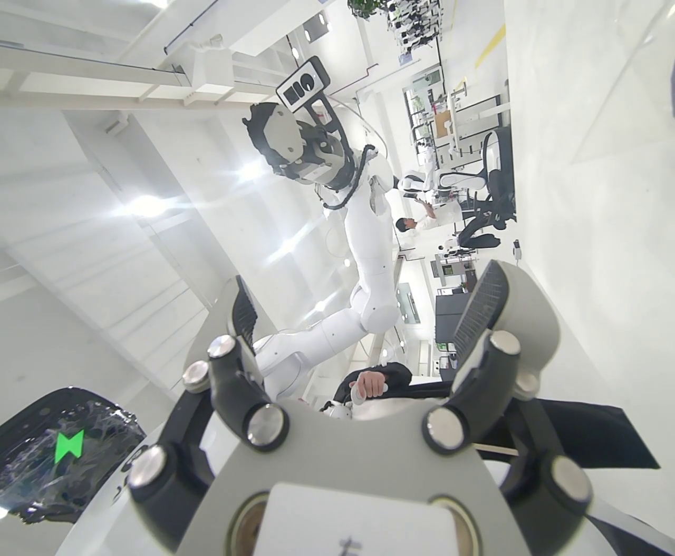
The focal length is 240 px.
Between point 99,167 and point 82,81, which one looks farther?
point 99,167

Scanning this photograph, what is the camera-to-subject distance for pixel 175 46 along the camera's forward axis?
4093 millimetres

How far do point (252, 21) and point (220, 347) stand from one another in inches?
241.56

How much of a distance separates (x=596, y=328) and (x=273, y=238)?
5.592 m

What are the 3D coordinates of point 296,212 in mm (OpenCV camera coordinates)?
(-1529, -1165, 5816)

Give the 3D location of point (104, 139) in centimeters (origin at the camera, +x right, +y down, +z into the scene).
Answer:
(-393.9, -186.8, 364.0)

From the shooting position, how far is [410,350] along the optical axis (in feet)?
22.004

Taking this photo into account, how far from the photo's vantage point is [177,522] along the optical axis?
0.050m

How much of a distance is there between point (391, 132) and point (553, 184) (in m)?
6.961

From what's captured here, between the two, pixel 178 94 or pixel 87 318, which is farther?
pixel 178 94

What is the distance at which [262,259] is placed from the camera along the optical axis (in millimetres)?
5143

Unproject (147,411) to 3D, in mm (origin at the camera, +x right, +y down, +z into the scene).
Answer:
(-3459, 2494, 3861)

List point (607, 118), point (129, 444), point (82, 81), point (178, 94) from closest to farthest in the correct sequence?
point (607, 118)
point (129, 444)
point (82, 81)
point (178, 94)

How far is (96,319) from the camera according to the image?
3498 millimetres

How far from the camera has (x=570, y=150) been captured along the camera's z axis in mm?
214

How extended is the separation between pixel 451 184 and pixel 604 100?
294.8cm

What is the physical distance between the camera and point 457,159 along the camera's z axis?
2.969 meters

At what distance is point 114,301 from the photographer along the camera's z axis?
3636 mm

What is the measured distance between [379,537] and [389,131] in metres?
7.255

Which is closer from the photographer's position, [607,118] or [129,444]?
[607,118]

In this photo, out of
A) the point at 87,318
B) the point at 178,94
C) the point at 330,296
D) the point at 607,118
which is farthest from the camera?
the point at 330,296

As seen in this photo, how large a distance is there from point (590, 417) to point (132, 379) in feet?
18.113

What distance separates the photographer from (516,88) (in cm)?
32.2
